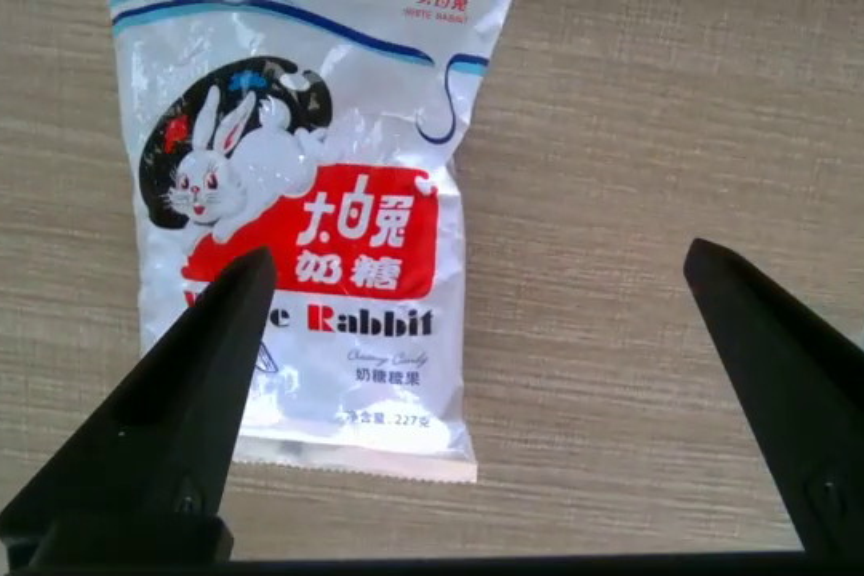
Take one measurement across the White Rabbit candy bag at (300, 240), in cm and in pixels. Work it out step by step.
Real span ≈ 11.2 cm
Endpoints: (138, 240), (463, 240)
Span in the image = 463 − 138 = 325 px
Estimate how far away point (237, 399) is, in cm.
9.9
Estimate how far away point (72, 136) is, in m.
0.201
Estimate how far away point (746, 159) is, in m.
0.198
